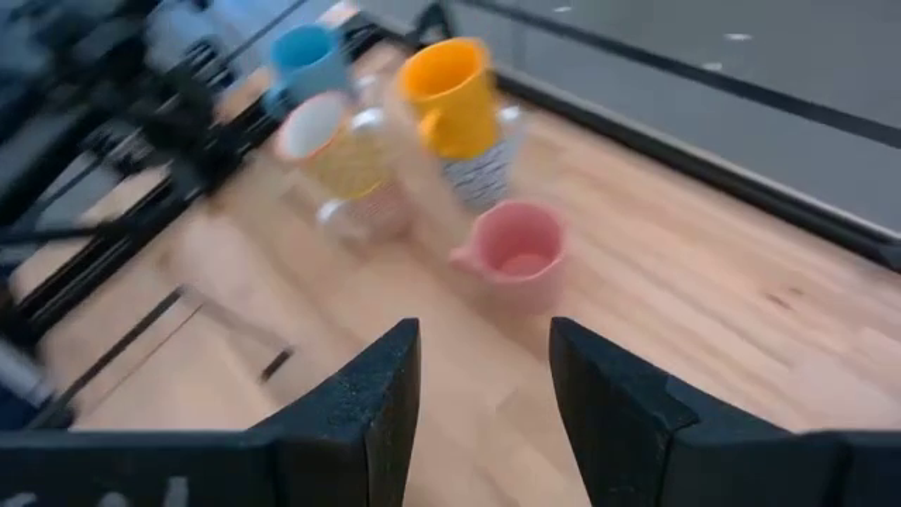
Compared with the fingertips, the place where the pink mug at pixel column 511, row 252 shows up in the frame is higher.
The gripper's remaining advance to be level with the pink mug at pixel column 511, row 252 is 38.9 centimetres.
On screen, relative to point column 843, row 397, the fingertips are higher.
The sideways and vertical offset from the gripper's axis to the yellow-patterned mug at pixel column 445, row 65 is 1.4 centimetres to the left and 7.6 centimetres up.
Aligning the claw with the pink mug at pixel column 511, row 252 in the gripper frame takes 5.9 centimetres to the right and 11.9 centimetres down.
